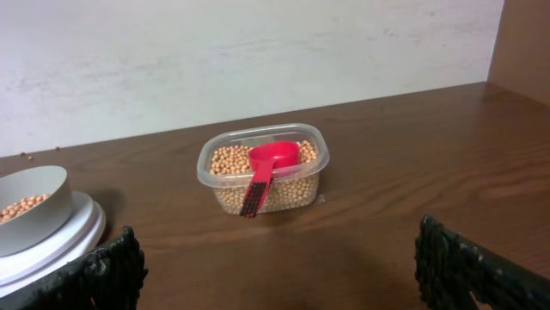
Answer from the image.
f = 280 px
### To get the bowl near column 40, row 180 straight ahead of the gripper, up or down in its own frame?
down

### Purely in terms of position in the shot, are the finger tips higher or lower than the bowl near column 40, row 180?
lower

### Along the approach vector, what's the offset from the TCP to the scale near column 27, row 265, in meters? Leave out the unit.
0.135

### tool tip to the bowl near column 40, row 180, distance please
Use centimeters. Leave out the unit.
39.8

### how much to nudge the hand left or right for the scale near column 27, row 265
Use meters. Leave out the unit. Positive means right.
-0.250

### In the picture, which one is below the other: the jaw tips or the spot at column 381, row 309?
the spot at column 381, row 309

